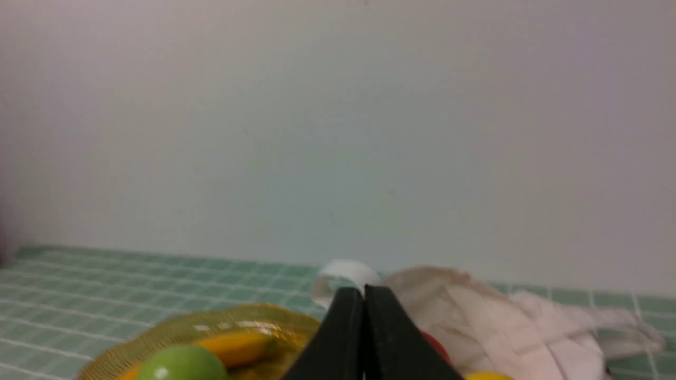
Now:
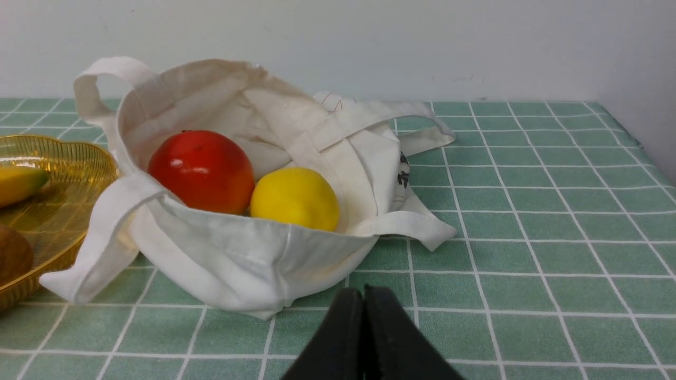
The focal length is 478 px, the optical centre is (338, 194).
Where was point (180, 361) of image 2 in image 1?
out of view
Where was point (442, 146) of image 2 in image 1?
[650, 353]
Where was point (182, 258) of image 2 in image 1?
out of view
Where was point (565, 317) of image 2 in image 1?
out of view
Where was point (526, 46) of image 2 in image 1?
out of view
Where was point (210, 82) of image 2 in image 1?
[418, 280]
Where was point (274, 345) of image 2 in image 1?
out of view
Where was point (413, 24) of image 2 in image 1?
[611, 221]
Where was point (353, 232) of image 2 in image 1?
out of view
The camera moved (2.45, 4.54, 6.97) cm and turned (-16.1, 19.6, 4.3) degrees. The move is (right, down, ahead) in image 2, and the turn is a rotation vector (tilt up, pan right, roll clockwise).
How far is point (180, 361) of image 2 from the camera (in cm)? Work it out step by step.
Match in image 1: out of view, so can't triangulate
Depth by eye ≈ 30.6 cm
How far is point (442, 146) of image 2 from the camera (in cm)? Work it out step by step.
Match in image 1: (650, 353)
Lens distortion: small
Corrected for the turn = (650, 353) rotated by (16.1, -19.6, -4.3) degrees = (449, 187)
Parallax in y = 187 − 146 = 41 px
Pixels from centre = 187 − 194 = -7 px
Depth = (focal length × move down − pixels from centre × move ahead) / parallax = (478 × 4.54 − (-7) × 6.97) / 41 = (2170.12 − (-48.79)) / 41 = 2218.91 / 41 = 54.1 cm
